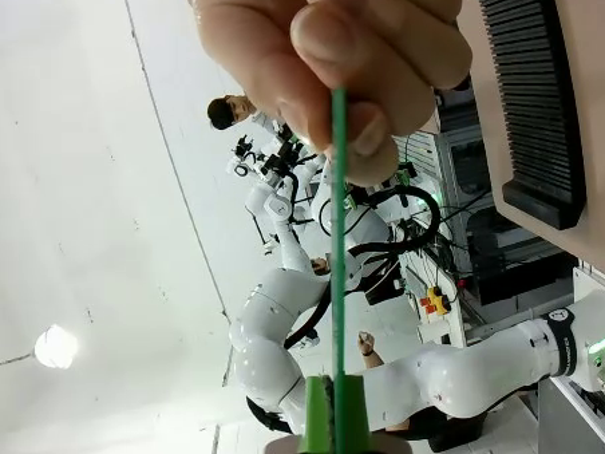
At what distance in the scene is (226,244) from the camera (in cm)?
562.6

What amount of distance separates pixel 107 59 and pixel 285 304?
15.887 ft

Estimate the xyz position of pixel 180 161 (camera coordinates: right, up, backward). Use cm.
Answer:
(-136.6, 74.5, -525.6)

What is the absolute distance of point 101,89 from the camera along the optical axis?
4857mm

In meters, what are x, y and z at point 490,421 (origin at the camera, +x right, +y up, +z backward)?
(1.403, -1.429, -3.197)

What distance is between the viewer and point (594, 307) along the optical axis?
30.04 inches

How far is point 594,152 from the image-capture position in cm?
52.6

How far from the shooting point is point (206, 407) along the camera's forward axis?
443.0cm

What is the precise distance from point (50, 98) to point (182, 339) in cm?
331.0

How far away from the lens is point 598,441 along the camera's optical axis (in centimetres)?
79.3

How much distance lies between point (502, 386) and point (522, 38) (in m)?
0.56

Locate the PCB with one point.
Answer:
(335, 275)

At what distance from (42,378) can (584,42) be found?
6.98m

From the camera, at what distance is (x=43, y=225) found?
5.12m

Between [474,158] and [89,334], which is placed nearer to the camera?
[474,158]

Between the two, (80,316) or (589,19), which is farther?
(80,316)

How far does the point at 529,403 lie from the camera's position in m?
3.21

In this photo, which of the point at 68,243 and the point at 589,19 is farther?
the point at 68,243
